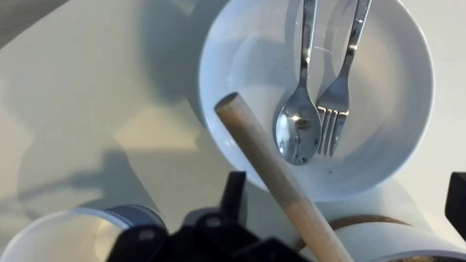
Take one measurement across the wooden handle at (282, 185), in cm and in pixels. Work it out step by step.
Actual size ~ 1.2 cm
Endpoints: (270, 193), (293, 178)
Size in the image = sqrt((293 - 270)**2 + (193 - 178)**2) = 27 px
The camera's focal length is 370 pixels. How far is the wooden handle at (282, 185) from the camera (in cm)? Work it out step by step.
Distance from the camera = focal length * actual size / size in the image = 370 * 1.2 / 27 = 16.4 cm
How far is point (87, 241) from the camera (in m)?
0.282
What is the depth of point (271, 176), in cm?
15.7
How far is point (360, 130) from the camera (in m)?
0.322
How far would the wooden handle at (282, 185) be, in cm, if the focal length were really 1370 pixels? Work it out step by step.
Distance from the camera = focal length * actual size / size in the image = 1370 * 1.2 / 27 = 60.9 cm
